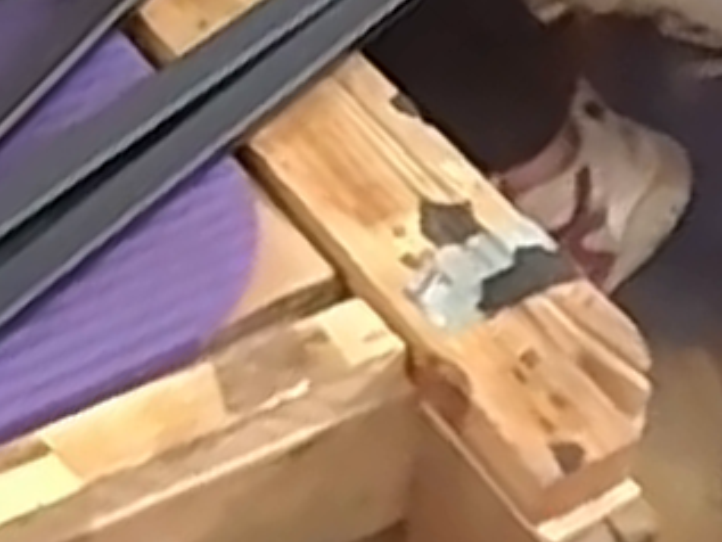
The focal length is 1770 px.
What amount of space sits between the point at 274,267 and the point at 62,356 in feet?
0.283

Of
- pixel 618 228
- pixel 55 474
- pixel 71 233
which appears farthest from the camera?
pixel 618 228

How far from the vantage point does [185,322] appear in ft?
2.030

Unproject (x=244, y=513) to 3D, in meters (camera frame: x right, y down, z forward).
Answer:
(-0.041, 0.086, 0.625)

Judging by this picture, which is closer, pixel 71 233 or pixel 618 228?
pixel 71 233

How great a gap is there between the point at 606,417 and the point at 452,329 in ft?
0.207

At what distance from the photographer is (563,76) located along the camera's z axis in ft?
3.459

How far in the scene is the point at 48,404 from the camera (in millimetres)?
592

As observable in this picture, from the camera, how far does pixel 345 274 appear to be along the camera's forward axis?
644 millimetres

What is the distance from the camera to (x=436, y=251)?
650 millimetres

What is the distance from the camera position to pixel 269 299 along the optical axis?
2.081 feet

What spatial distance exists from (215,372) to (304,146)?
11.4cm

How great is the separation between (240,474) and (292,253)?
8.8 centimetres

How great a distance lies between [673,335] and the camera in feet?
3.972

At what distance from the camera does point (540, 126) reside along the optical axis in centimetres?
106.3

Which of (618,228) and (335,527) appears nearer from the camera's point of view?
(335,527)

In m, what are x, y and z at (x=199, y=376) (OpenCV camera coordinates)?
(-0.056, 0.037, 0.607)

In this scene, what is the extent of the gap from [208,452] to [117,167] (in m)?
0.124

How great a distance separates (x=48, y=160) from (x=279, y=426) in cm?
13.8

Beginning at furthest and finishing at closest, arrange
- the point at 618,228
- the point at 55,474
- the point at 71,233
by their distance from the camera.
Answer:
the point at 618,228 > the point at 71,233 > the point at 55,474

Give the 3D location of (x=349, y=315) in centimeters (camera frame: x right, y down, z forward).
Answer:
(-0.4, 1.6, 63.1)

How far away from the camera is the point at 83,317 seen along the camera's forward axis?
61.2 centimetres
